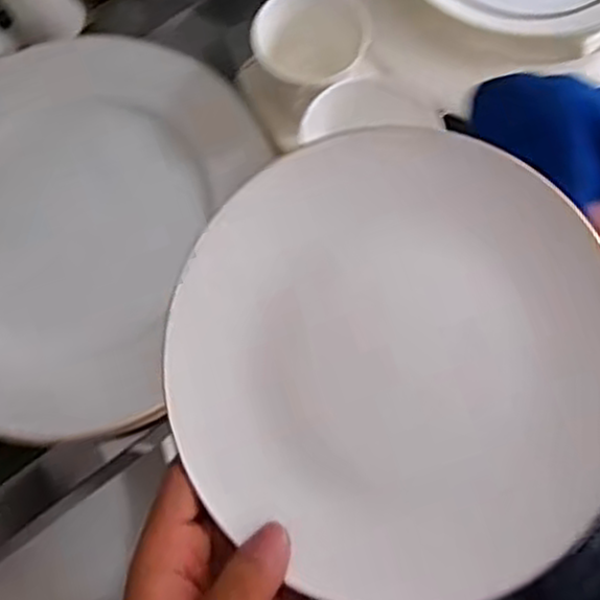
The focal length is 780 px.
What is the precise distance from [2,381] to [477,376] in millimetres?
299

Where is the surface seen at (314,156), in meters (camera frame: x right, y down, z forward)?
(0.006, -0.062, 0.330)

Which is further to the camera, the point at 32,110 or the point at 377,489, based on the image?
the point at 32,110

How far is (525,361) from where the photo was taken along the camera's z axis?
0.31 m

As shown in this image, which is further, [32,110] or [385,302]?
[32,110]

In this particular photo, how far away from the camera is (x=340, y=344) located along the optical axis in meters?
0.33

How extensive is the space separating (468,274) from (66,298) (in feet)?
0.92

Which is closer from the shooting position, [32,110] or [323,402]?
[323,402]

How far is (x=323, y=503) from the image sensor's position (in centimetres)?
32.4

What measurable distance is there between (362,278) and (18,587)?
458 mm

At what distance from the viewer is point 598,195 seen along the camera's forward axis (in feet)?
1.02

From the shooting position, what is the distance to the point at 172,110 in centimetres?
50.3

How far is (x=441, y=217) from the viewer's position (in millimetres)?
319

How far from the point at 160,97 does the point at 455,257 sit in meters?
0.27

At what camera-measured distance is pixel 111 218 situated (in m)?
0.50

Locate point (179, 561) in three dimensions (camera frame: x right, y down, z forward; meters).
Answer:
(-0.047, 0.101, 0.325)

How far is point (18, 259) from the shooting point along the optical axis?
0.49m

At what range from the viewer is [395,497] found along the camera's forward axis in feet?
1.04

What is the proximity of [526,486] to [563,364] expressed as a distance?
4.8 centimetres

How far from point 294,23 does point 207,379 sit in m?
0.24

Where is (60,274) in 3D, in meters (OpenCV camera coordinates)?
(-0.151, -0.017, 0.498)
